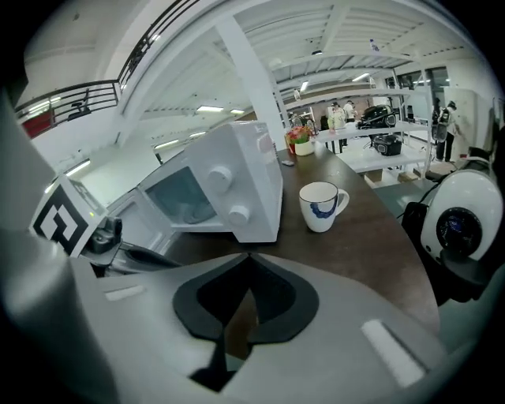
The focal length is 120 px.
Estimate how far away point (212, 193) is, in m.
0.211
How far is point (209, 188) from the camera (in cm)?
20.7
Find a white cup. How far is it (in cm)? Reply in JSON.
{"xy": [319, 206], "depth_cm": 20.1}
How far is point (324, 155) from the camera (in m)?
0.582
